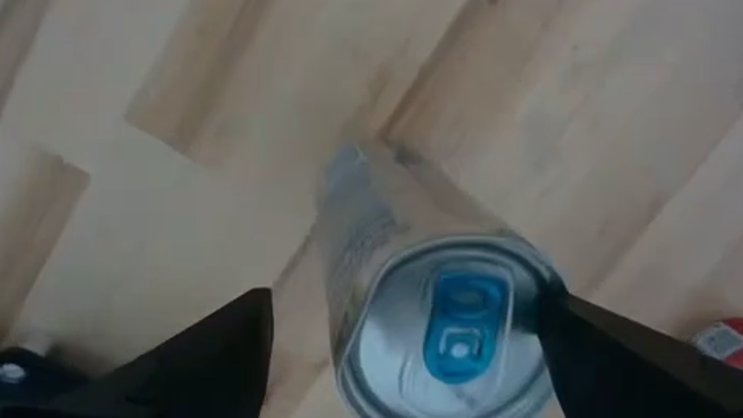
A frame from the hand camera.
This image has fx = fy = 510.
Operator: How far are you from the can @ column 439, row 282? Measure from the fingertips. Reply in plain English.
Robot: The can @ column 439, row 282 sits 8 mm from the gripper's fingertips.
